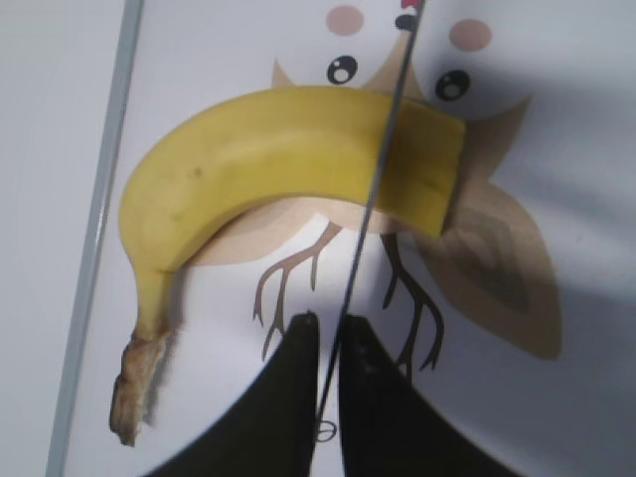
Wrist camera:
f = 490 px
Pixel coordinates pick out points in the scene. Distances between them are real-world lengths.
- point (155,385) to point (366,348) dist: 123 millimetres.
- extra depth of point (280,107) over point (366,348): 47 millimetres.
- spatial distance point (280,107) to point (524,311): 102 millimetres.
- front-most of point (232,122), point (155,385): Point (232,122).
- depth at point (524,311): 160 millimetres.
- range to point (607,208): 155 millimetres.
- point (407,277) distance from viewpoint: 168 millimetres.
